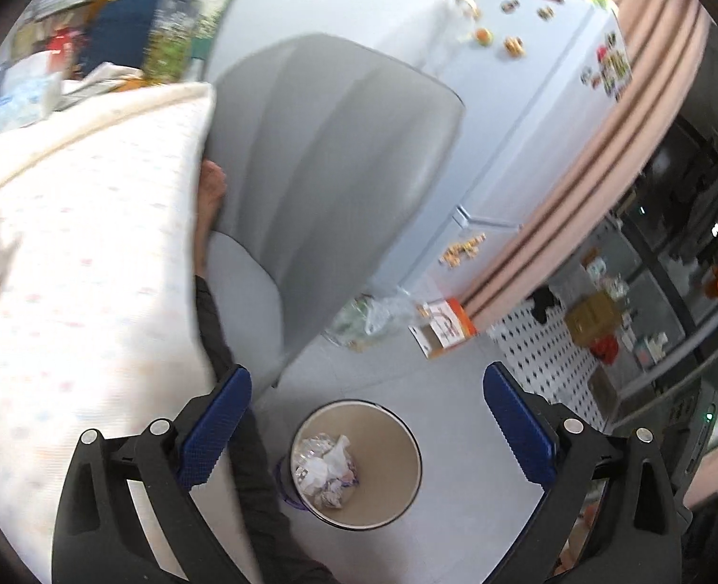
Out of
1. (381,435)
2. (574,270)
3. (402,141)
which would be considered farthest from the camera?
(574,270)

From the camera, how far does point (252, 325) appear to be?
0.482 metres

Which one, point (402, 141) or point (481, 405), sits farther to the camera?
point (481, 405)

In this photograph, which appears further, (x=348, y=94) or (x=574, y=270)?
(x=574, y=270)

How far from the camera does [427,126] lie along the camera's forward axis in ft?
1.069

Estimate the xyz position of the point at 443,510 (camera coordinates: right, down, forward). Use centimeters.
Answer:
(28.8, 76.2, 77.4)

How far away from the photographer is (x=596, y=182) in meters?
0.756

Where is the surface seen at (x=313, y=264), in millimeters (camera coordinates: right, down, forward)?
(-70, -43, 449)

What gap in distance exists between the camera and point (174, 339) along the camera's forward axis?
140 mm

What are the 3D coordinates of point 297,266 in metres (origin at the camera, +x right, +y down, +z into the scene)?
(-0.106, -0.044, 0.496)

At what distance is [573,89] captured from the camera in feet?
1.571

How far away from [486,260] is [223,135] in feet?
3.534

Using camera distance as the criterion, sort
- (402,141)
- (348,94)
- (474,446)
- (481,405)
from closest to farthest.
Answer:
(402,141) < (348,94) < (474,446) < (481,405)

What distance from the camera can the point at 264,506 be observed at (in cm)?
22.6

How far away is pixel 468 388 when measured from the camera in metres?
1.170

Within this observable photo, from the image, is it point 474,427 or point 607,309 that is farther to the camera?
point 607,309

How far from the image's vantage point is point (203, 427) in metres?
0.072

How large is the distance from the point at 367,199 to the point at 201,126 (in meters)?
0.250

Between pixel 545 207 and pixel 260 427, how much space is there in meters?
1.286

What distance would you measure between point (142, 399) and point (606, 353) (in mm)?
2886

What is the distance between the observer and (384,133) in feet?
1.210

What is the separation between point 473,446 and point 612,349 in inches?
75.54

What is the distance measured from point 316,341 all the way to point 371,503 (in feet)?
2.044
